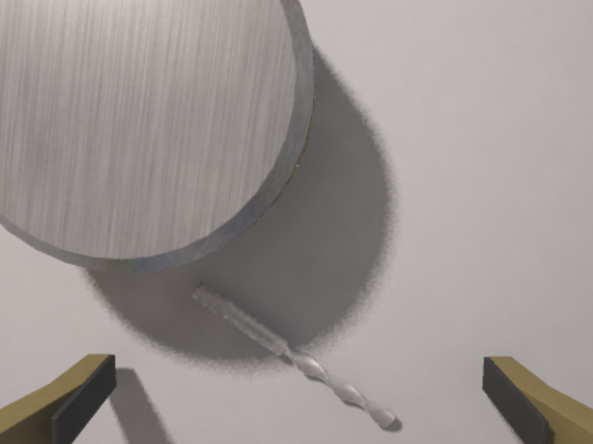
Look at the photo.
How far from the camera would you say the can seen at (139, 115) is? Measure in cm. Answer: 10.8 centimetres.
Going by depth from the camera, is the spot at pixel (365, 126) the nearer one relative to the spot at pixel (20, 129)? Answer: No.
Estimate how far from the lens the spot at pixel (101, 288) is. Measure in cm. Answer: 14.9 centimetres.
